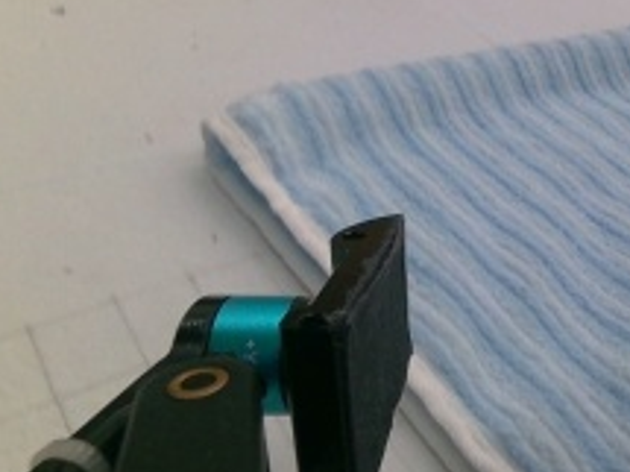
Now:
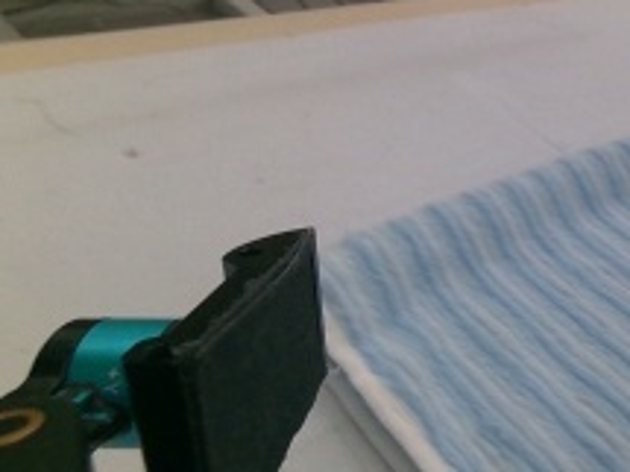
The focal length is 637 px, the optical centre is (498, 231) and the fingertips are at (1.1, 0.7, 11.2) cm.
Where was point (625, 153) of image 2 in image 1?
[565, 50]
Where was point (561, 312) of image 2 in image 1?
[488, 174]
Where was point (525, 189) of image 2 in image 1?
[463, 68]
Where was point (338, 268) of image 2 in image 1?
[266, 107]
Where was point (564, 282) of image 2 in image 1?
[493, 151]
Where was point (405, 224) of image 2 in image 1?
[340, 82]
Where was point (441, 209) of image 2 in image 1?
[377, 74]
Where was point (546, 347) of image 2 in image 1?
[470, 200]
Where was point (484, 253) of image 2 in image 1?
[417, 118]
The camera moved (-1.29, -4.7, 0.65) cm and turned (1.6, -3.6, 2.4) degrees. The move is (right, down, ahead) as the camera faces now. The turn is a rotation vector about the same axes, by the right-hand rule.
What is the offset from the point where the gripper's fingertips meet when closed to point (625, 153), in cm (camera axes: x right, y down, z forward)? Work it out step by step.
In image 1: (565, 50)
Lens distortion: small
With the camera's turn undone = (565, 50) rotated by (-1.6, 3.6, -2.4) degrees = (598, 64)
Disparity in y = 64 − 153 = -89 px
Pixels from centre = 64 − 231 = -167 px
Depth = (focal length × move down − pixels from centre × move ahead) ÷ disparity = (637 × (-4.7) − (-167) × 0.65) ÷ (-89) = (-2993.9 − (-108.55)) ÷ (-89) = -2885.35 ÷ (-89) = 32.4 cm
Right of the camera = (x − centre x) × depth ÷ focal length = (625 − 498) × 32.4 ÷ 637 = 6.5 cm
Down from the camera = (y − centre y) × depth ÷ focal length = (153 − 231) × 32.4 ÷ 637 = -4.0 cm
Offset = (right, down, depth) − fingertips = (6.5, -4.0, 32.4) − (1.1, 0.7, 11.2) = (5.4, -4.7, 21.2) cm
Would the fingertips close on that exact spot? no
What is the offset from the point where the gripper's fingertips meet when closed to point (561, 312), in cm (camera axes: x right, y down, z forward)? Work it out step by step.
In image 1: (488, 174)
Lens distortion: small
With the camera's turn undone = (488, 174) rotated by (-1.6, 3.6, -2.4) degrees = (526, 191)
Disparity in y = 191 − 312 = -121 px
Pixels from centre = 191 − 231 = -40 px
Depth = (focal length × move down − pixels from centre × move ahead) ÷ disparity = (637 × (-4.7) − (-40) × 0.65) ÷ (-121) = (-2993.9 − (-26)) ÷ (-121) = -2967.9 ÷ (-121) = 24.5 cm
Right of the camera = (x − centre x) × depth ÷ focal length = (561 − 498) × 24.5 ÷ 637 = 2.4 cm
Down from the camera = (y − centre y) × depth ÷ focal length = (312 − 231) × 24.5 ÷ 637 = 3.1 cm
Offset = (right, down, depth) − fingertips = (2.4, 3.1, 24.5) − (1.1, 0.7, 11.2) = (1.3, 2.4, 13.3) cm
Would the fingertips close on that exact spot? no
